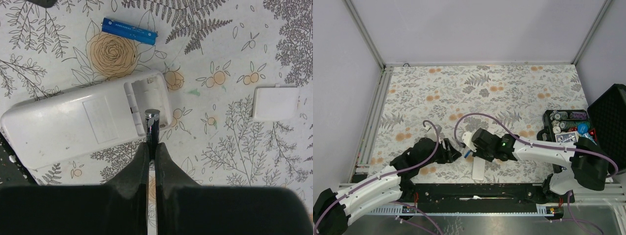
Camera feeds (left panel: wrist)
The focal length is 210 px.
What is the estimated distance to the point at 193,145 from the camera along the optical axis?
21.9 centimetres

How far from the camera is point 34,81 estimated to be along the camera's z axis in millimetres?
170

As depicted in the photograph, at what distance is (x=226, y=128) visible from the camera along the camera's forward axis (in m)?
0.220

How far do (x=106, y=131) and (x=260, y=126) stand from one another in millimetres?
160

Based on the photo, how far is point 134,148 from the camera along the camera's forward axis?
207 millimetres

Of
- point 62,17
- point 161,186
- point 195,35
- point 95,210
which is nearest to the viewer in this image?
point 95,210

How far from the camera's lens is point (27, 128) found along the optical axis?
16.4cm

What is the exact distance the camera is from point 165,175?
0.086 metres

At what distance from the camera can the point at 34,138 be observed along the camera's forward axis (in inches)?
6.57

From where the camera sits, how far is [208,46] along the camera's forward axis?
0.188 m

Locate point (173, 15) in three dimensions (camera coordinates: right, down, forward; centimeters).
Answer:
(1.4, -8.3, 17.5)

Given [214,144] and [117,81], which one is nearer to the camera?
[117,81]

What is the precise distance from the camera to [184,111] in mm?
205

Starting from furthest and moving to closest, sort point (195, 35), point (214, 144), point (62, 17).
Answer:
point (214, 144) → point (195, 35) → point (62, 17)

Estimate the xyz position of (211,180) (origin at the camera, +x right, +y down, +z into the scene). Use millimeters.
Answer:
(61, 71, 239)

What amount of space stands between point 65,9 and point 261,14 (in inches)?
6.45

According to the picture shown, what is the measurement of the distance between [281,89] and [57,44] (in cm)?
20.9

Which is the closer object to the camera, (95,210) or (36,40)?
(95,210)

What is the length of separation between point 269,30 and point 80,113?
181 mm

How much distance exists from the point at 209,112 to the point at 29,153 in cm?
16.3

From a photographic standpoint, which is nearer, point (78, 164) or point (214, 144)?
point (78, 164)

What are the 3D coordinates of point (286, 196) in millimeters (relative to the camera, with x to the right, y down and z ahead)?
(20, 12, 33)

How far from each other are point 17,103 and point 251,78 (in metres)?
0.211
